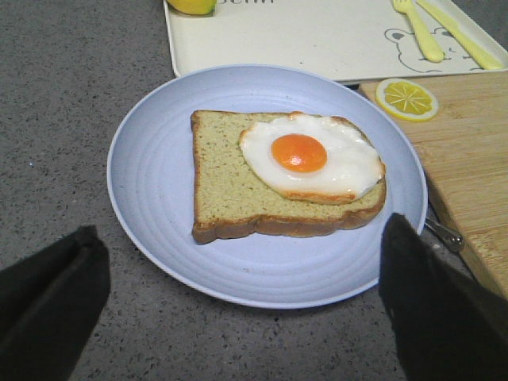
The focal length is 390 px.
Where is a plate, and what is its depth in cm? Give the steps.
Location: (256, 270)
Edge pixels: (107, 171), (426, 202)
Span in the image = sqrt((426 - 107)^2 + (202 - 171)^2) = 321 px
Actual span ≈ 21.3 cm
Depth = focal length * actual span / span in the image = 390 * 21.3 / 321 = 25.9 cm
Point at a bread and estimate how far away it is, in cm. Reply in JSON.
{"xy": [235, 205], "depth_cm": 25.6}
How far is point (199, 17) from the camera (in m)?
0.459
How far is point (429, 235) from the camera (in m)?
0.280
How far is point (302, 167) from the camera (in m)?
0.268
